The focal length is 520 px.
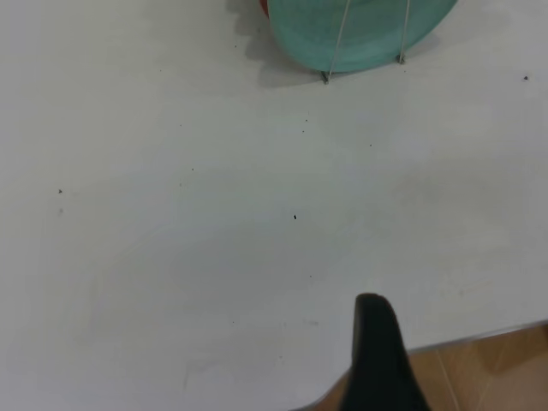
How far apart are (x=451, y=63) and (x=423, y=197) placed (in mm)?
163

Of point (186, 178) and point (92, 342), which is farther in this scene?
point (186, 178)

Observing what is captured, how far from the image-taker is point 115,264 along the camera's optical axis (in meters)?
0.449

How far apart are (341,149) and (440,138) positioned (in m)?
0.096

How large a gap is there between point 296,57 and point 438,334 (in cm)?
28.3

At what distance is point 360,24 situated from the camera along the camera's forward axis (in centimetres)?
50.3

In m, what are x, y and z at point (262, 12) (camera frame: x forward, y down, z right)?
(0.577, -0.218, -0.019)

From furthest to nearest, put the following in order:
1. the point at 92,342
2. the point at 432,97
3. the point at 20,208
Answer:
the point at 432,97
the point at 20,208
the point at 92,342

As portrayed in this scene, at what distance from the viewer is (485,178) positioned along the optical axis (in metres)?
0.483

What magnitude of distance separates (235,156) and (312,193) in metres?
0.083

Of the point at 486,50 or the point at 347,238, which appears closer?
the point at 347,238

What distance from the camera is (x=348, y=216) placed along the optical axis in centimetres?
46.7

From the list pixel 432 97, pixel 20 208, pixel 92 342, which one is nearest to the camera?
pixel 92 342

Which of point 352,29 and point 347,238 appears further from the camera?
point 352,29

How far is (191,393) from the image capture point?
402 mm

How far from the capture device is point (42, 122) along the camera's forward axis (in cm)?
51.5

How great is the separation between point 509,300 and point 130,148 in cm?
36.1

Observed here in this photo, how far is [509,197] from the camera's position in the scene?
18.67 inches

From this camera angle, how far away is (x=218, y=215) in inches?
18.47

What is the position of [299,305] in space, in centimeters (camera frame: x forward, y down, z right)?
(43.2, 7.7, 1.6)

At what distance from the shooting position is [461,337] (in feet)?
1.378

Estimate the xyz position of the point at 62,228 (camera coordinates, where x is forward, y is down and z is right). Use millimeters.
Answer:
(465, 15, -191)

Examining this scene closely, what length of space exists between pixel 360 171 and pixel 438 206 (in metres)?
0.076
